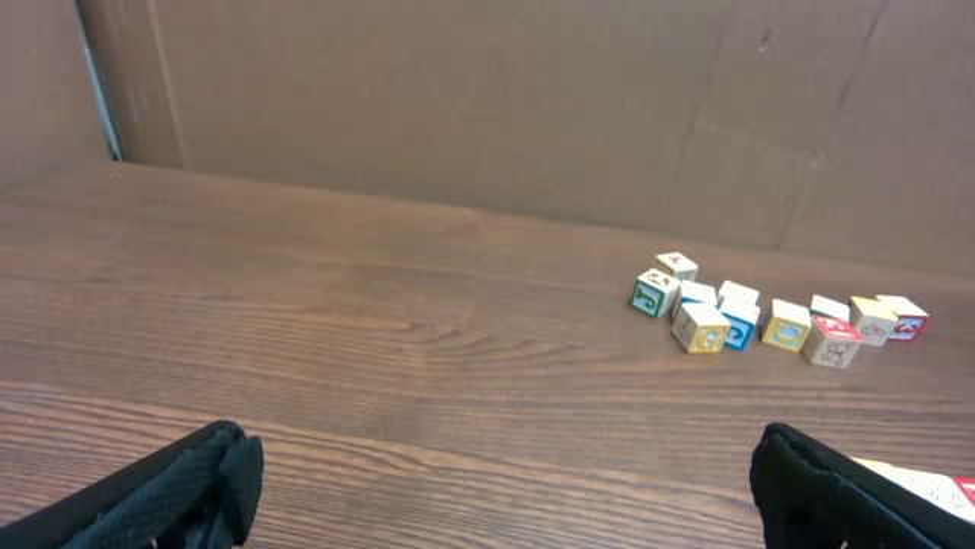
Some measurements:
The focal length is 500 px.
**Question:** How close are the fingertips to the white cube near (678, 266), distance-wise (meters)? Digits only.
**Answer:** 0.424

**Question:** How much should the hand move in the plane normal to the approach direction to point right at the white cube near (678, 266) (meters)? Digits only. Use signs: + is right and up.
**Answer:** [0.182, -0.128]

